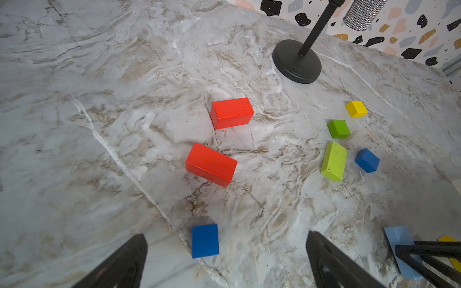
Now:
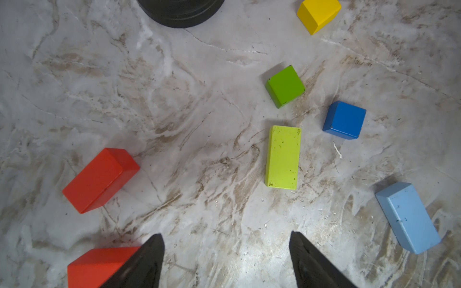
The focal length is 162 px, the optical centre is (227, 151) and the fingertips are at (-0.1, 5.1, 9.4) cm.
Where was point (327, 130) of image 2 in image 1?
[357, 162]
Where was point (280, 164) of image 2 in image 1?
[335, 161]
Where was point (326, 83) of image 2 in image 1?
[357, 140]
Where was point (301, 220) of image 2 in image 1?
[339, 206]
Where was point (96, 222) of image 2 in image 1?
[205, 137]
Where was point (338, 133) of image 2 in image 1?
[364, 165]
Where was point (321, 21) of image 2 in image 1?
[359, 112]
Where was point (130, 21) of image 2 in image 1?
[266, 63]
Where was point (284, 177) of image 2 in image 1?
[337, 169]
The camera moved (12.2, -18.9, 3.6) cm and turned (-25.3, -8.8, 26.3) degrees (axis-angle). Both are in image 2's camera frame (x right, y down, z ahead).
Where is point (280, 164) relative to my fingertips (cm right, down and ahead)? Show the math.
Same point in image 1: (335, 161)
Lens distortion: small
Corrected for the turn = (335, 161) rotated by (25.3, 8.8, -26.3) degrees = (369, 10)
Parallax in y = 10 - 164 = -154 px
Pixels from centre = 10 - 151 = -141 px
Depth = (focal length · move down - pixels from centre · move ahead) / parallax = (162 · (-18.9) - (-141) · 3.6) / (-154) = (-3061.8 - (-507.6)) / (-154) = -2554.2 / (-154) = 16.6 cm
Right of the camera = (x - centre x) · depth / focal length = (280 - 227) · 16.6 / 162 = 5.4 cm
Down from the camera = (y - centre y) · depth / focal length = (164 - 151) · 16.6 / 162 = 1.3 cm
From the fingertips = (right, down, depth) - fingertips = (5.4, 1.3, 16.6) - (-0.1, 5.1, 9.4) = (5.5, -3.8, 7.2) cm
Between the fingers? no
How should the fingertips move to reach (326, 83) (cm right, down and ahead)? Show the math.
Same point in image 1: (357, 140)
Lens distortion: small
Corrected for the turn = (357, 140) rotated by (25.3, 8.8, -26.3) degrees = (401, -44)
Parallax in y = -44 - 83 = -127 px
Pixels from centre = -44 - 151 = -195 px
Depth = (focal length · move down - pixels from centre · move ahead) / parallax = (162 · (-18.9) - (-195) · 3.6) / (-127) = (-3061.8 - (-702)) / (-127) = -2359.8 / (-127) = 18.6 cm
Right of the camera ≈ 11.4 cm
Down from the camera ≈ -7.3 cm
From the fingertips = (right, down, depth) - fingertips = (11.4, -7.3, 18.6) - (-0.1, 5.1, 9.4) = (11.5, -12.4, 9.2) cm
Between the fingers? no
